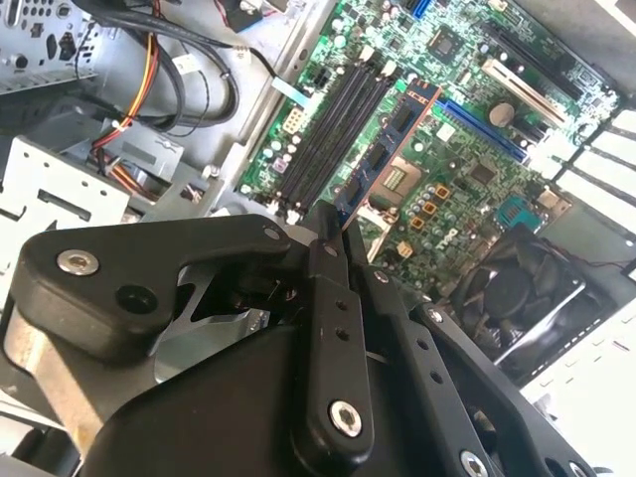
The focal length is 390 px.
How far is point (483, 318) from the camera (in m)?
0.313
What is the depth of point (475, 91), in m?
0.325
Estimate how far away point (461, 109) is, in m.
0.329
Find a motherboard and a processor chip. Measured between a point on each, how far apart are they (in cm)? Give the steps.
Motherboard: pixel (520, 101), depth: about 32.8 cm
Processor chip: pixel (447, 44), depth: about 30.7 cm
Offset in the image plane: about 7.8 cm
Depth offset = 32.8 - 30.7 = 2.1 cm
Distance = sqrt(offset in the image plane^2 + depth offset^2) = sqrt(7.8^2 + 2.1^2) = 8.1 cm
